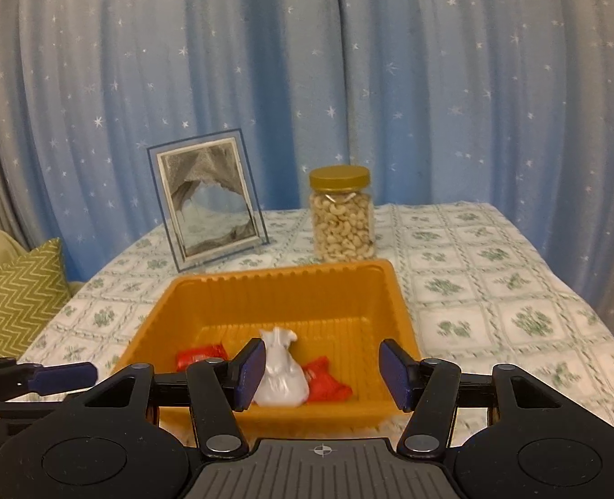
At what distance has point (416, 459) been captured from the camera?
0.051 metres

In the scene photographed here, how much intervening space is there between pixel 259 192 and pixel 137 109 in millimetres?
427

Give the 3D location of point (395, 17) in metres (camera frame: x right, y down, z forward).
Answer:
(0.194, -0.532, 0.622)

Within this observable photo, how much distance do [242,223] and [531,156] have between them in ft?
2.362

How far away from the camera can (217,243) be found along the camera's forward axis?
564mm

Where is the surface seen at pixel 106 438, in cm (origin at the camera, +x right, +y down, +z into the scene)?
(-4.1, 3.7, 5.1)

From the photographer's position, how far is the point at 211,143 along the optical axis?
0.552 meters

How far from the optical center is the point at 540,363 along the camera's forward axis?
0.272 meters

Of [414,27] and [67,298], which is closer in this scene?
[414,27]

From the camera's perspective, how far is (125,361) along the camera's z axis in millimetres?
271

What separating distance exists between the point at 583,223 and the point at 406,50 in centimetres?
62.0

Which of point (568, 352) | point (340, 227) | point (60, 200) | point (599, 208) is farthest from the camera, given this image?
point (60, 200)

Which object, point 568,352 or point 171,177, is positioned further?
point 171,177

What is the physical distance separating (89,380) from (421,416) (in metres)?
0.227

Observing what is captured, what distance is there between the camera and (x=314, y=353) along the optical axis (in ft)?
1.148

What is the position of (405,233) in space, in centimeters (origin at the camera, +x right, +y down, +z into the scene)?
(17.7, -2.9, 59.4)

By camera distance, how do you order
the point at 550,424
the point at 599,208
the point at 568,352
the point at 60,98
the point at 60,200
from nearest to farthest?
the point at 550,424
the point at 568,352
the point at 599,208
the point at 60,98
the point at 60,200

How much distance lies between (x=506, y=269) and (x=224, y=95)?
0.709m

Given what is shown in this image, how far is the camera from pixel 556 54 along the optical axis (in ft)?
1.840

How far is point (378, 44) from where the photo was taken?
644mm

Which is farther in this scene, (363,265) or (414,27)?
(414,27)

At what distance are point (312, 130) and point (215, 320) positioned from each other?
1.580ft

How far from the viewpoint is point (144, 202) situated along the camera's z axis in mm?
919
